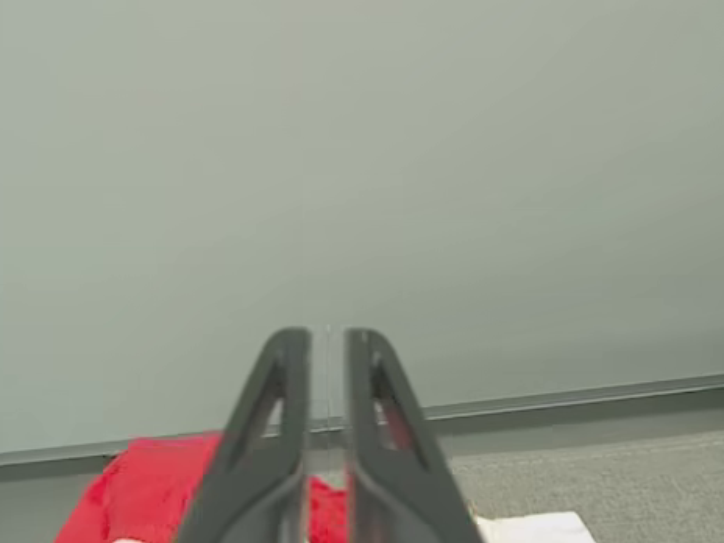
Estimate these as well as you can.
Input: how far the surface at (x=315, y=7) from the surface at (x=323, y=256)
Roughly is fine.
Output: 19 cm
Input: How far away does the surface at (x=387, y=155) sit from the point where this was shot? Roughly is fine.
Output: 51 cm
Input: If you stretched a string from the surface at (x=194, y=111) straight to the surface at (x=684, y=197), how long would it be? Roughly is fine.
Output: 33 cm
Input: How far back is the surface at (x=323, y=256) relative to the surface at (x=715, y=70), as seen by the camera? Roughly is fine.
Output: 9 cm
Input: Which is further into the scene, the surface at (x=315, y=7) or the surface at (x=684, y=197)?
Output: the surface at (x=684, y=197)
Input: distance camera the surface at (x=492, y=216)
Roughly is fine.
Output: 54 cm
Input: Let me know the depth of the surface at (x=194, y=111). Roughly is fine.
Output: 48 cm
Input: Can you measure the surface at (x=715, y=70) to the surface at (x=492, y=216)? Roughly is fine.
Output: 16 cm
